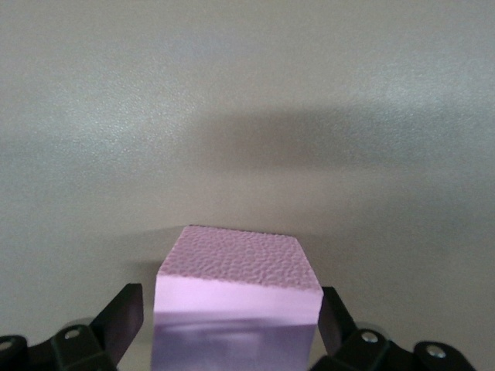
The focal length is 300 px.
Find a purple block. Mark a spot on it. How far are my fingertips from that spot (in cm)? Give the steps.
Where the fingertips would meet: pixel (231, 302), depth: about 16.4 cm
Purple block: pixel (240, 294), depth: about 10.6 cm
Ahead = object depth - fingertip depth = 10.6 - 16.4 = -5.8 cm
Right of the fingertips: about 0.7 cm
Down from the fingertips: about -2.5 cm
Total distance = sqrt(ahead^2 + right^2 + down^2) = sqrt((-5.8)^2 + 0.7^2 + (-2.5)^2) = 6.4 cm
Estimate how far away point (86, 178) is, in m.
0.158
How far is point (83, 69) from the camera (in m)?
0.148
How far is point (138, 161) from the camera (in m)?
0.157
